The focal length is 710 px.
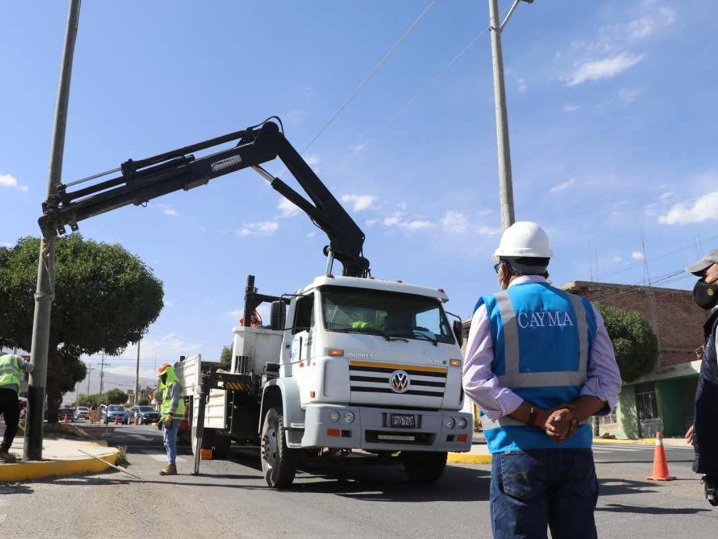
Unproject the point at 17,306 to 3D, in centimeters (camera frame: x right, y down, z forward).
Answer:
(-995, 107, 2064)

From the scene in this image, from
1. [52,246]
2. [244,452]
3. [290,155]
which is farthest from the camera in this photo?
[244,452]

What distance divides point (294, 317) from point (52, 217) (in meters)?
4.30

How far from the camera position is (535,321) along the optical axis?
2.81m

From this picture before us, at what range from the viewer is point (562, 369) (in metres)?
2.81

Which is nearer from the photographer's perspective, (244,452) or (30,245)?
(244,452)

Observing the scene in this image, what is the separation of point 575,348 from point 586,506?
0.60m

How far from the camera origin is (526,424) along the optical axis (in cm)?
271

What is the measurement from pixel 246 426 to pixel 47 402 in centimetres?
1538

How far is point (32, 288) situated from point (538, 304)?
20556mm

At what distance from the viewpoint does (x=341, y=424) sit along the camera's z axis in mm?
8222

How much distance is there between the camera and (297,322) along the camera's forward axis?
964 cm

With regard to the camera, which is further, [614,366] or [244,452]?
[244,452]

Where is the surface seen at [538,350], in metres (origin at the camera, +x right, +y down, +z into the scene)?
(0.71, 0.32, 2.80)

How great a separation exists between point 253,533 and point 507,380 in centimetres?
387

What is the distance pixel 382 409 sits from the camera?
848cm

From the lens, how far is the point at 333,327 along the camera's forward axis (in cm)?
882

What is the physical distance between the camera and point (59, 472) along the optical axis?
9.91 metres

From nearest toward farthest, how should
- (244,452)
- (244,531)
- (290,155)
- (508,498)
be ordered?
(508,498) < (244,531) < (290,155) < (244,452)

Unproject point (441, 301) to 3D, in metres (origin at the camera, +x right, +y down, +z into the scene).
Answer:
(1.12, 0.43, 9.60)

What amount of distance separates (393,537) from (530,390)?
3.52 metres

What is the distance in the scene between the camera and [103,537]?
567 centimetres

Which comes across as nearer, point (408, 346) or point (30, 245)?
point (408, 346)
